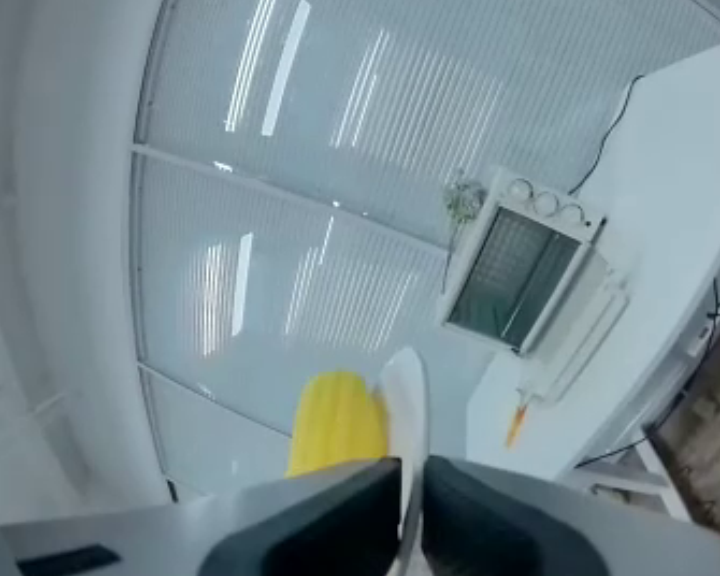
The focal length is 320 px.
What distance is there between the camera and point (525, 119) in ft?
2.636

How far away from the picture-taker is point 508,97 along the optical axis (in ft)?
2.618

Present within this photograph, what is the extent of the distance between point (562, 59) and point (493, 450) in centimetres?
111.7

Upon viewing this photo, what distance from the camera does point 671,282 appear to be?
1.110ft

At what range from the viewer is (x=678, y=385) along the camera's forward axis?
0.872 meters

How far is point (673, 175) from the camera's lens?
37.7 centimetres

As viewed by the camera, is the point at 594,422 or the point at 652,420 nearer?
the point at 594,422

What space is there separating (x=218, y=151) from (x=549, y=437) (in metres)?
1.329

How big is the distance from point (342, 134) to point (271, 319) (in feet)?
2.483

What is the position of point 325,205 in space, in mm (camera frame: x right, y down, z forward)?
(-118, -276, 1077)

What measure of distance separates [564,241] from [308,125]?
838 millimetres

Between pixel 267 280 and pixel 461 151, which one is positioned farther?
pixel 267 280

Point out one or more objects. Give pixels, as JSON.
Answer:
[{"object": "plate", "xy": [405, 418]}]

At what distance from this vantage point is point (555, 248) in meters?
0.677

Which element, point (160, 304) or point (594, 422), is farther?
point (160, 304)

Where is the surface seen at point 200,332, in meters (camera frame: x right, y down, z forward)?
(-0.747, 0.201, 1.465)

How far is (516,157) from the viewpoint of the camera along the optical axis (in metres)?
0.851

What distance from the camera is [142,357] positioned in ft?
5.553
